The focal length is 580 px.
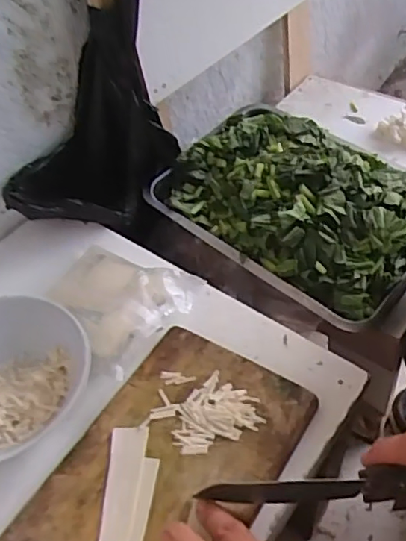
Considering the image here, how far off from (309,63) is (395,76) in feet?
1.213

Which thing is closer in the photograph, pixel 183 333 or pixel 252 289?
pixel 183 333

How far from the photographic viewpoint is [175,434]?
18.93 inches

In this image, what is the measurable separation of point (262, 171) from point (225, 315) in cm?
21.5

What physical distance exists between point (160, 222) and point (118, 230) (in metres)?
0.061

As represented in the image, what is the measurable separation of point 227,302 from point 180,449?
161 mm

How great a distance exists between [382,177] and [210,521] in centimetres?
43.8

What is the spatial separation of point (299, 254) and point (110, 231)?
214mm

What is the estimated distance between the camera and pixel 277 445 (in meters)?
0.464

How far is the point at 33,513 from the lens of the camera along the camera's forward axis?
45.1 cm

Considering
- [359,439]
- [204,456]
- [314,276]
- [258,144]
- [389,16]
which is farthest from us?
[389,16]

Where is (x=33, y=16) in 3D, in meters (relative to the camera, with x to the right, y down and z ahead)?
(-0.171, -0.255, 0.571)

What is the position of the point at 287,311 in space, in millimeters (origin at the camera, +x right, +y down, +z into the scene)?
(100, 48, 680)

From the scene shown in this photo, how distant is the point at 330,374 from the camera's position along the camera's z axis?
1.712 feet

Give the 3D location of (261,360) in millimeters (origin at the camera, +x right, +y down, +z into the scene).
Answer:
(53, 82, 529)

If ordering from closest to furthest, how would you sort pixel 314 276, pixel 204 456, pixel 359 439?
pixel 204 456
pixel 314 276
pixel 359 439

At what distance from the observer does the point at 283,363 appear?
20.83 inches

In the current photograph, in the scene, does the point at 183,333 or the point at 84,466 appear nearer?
the point at 84,466

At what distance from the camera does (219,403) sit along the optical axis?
49.3cm

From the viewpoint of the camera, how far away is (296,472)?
0.474 m

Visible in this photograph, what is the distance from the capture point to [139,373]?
0.522 m

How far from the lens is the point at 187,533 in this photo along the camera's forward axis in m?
0.384

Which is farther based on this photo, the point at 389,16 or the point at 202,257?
the point at 389,16
